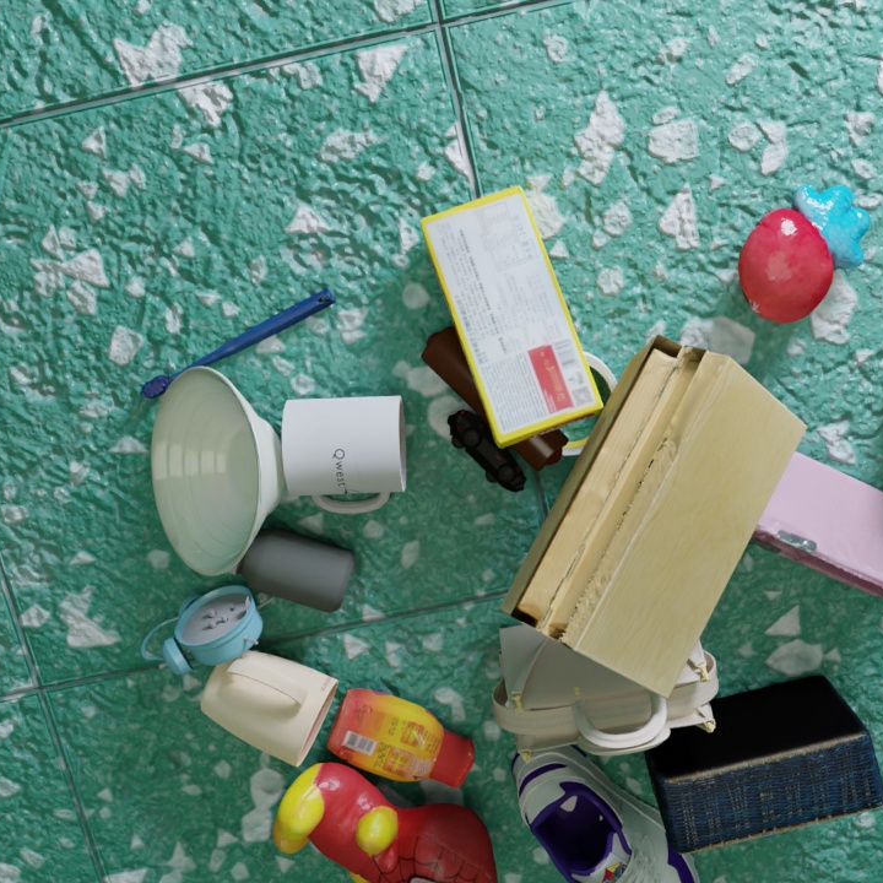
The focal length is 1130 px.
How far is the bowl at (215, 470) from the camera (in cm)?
96.4
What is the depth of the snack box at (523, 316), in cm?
93.6
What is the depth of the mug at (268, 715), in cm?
101.1
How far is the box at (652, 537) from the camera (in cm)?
89.2
